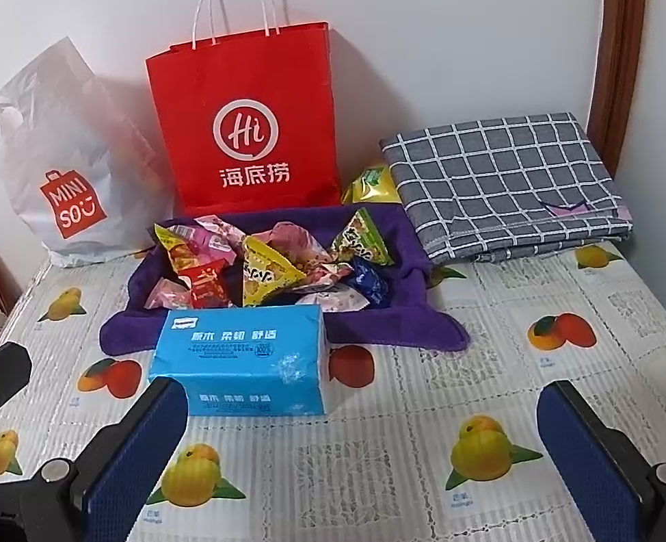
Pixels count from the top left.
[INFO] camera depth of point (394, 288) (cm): 47.2
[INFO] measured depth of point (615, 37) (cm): 48.3
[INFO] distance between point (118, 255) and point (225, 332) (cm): 32.5
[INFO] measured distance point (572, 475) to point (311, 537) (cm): 25.0
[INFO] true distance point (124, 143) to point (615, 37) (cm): 75.4
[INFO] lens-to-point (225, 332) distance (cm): 36.5
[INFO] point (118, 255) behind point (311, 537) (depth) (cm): 31.3
